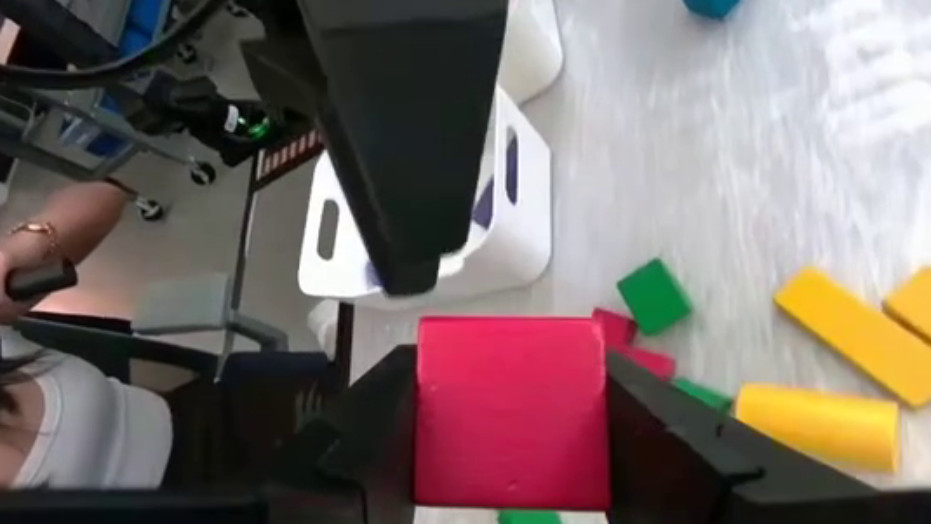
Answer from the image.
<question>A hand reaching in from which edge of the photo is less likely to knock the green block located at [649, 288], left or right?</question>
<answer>left</answer>
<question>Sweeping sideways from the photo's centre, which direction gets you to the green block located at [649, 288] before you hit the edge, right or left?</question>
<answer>right</answer>
